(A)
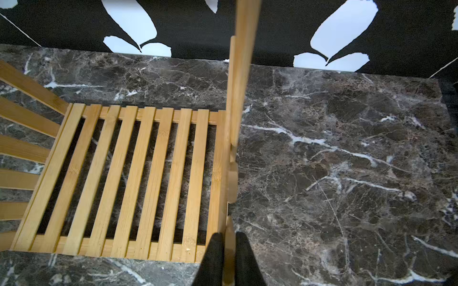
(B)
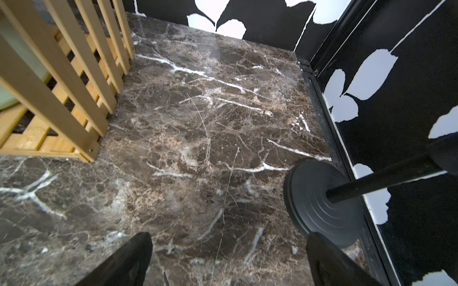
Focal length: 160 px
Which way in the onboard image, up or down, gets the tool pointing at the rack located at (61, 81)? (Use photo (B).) Head up to aim at the rack located at (61, 81).
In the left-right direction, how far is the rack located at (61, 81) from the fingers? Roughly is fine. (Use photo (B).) Close to 15 cm left.
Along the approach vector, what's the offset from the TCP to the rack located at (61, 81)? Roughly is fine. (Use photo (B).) The rack located at (61, 81): 9 cm.
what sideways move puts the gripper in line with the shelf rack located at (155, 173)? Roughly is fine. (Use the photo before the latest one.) Estimate: 11 cm left.
